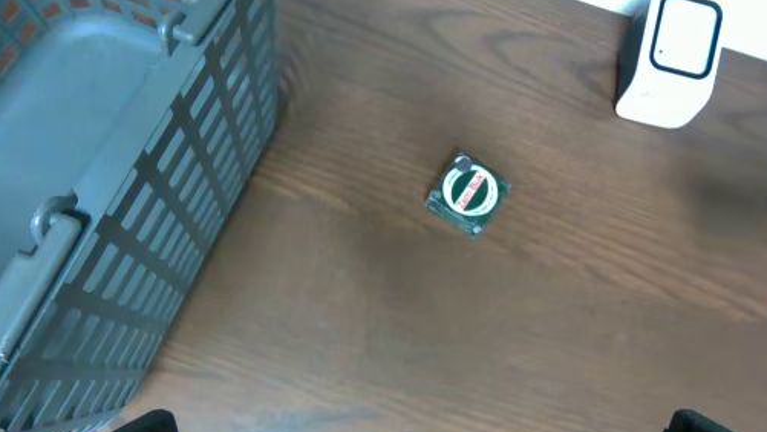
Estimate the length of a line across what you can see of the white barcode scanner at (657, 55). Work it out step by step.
Real size ≈ 10.1 cm
Edge pixels: (622, 48), (715, 69)
Apparent size = √((715 − 622)² + (69 − 48)²) = 95 px
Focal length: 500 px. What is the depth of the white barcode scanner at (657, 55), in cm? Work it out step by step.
Distance from the camera = focal length × real size ÷ apparent size = 500 × 10.1 ÷ 95 = 53.2 cm
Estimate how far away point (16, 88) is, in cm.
45.5
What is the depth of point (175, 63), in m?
0.221
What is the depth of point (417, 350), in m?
0.473
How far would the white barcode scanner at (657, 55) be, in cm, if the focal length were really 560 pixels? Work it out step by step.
Distance from the camera = focal length × real size ÷ apparent size = 560 × 10.1 ÷ 95 = 59.5 cm
